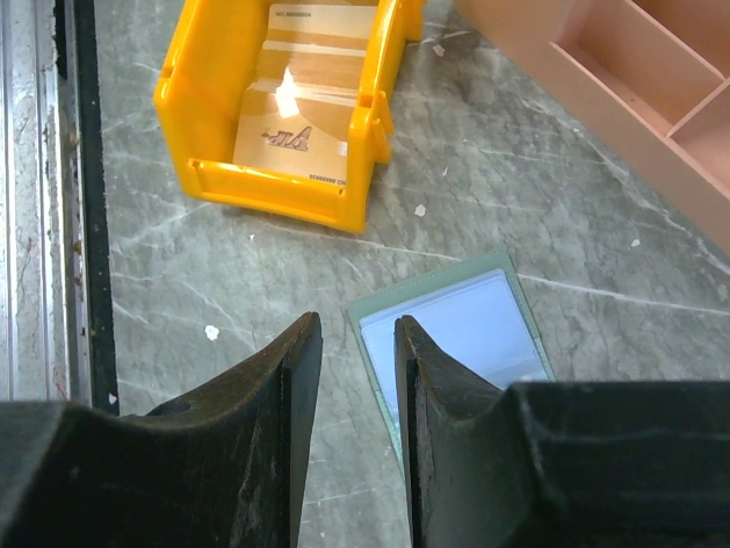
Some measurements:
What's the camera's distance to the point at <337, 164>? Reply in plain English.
As far as I can tell, the point at <337, 164> is 28.9 centimeters from the camera.
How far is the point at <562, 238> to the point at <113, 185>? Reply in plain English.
The distance from the point at <562, 238> to the point at <113, 185> is 31.3 centimeters.
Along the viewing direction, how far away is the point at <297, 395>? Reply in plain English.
The camera sees the point at <297, 395> at a depth of 10.0 centimeters.
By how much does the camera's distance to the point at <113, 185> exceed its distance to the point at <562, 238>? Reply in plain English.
Relative to the point at <562, 238>, the point at <113, 185> is further back by 5.7 centimeters.
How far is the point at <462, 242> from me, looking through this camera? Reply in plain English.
The scene depth at the point at <462, 242> is 28.6 centimeters.
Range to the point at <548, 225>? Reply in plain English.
The estimated depth of the point at <548, 225> from the camera is 27.9 centimeters.
